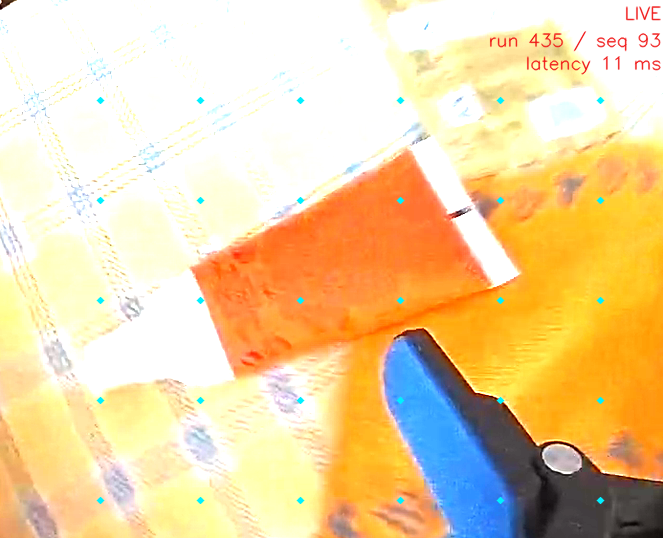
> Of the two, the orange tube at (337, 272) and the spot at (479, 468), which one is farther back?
orange tube at (337, 272)
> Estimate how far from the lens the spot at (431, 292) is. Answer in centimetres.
17.1
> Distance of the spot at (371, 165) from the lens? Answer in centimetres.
20.5
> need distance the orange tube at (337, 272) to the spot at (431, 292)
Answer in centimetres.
2.9
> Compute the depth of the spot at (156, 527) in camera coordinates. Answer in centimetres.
16.4
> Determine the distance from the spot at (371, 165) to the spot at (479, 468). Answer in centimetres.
13.7
